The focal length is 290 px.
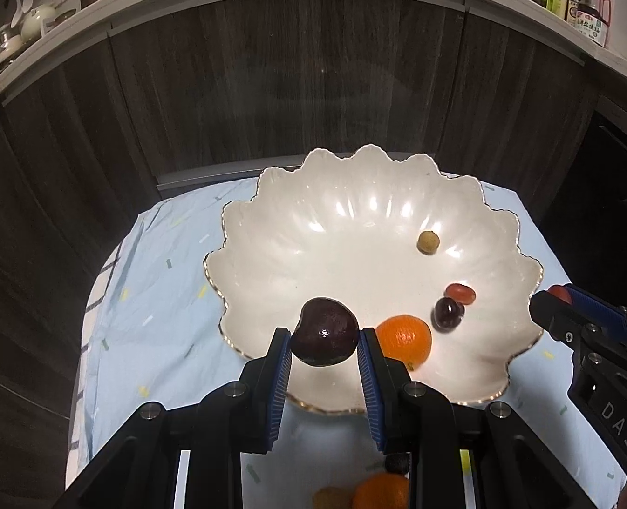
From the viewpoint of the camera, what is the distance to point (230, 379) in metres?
0.21

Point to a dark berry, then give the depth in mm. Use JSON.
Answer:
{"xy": [396, 464], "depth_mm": 157}

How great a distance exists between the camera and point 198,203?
14.06 inches

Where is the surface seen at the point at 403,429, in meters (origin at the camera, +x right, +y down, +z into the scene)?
(0.023, 0.046, 0.062)

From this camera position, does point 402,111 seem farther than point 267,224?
Yes

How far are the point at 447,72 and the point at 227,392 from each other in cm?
55.3

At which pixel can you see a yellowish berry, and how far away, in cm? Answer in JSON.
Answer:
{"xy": [428, 242], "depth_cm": 27.9}

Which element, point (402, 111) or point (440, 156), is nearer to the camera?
point (402, 111)

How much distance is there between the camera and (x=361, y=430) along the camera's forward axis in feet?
0.61

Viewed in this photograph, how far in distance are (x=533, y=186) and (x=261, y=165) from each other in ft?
2.30

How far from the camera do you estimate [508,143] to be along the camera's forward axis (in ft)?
1.65

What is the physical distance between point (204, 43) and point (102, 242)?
57.2 cm

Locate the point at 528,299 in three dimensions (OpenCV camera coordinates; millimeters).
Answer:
(179, 37, 187)

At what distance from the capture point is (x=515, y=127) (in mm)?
468

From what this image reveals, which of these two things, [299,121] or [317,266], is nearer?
[317,266]

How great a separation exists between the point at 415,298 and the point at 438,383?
88 mm

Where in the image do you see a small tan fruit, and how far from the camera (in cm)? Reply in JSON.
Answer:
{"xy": [331, 502], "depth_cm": 13.4}

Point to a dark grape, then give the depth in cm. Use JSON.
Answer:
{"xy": [447, 314], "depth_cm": 21.9}

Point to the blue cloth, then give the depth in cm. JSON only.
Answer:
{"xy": [141, 311], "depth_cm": 25.1}

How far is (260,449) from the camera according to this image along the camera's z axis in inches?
2.39

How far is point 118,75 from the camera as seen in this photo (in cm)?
33.3

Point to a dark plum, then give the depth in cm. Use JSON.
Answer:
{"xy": [325, 331], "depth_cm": 10.8}

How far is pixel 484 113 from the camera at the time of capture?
45.2cm
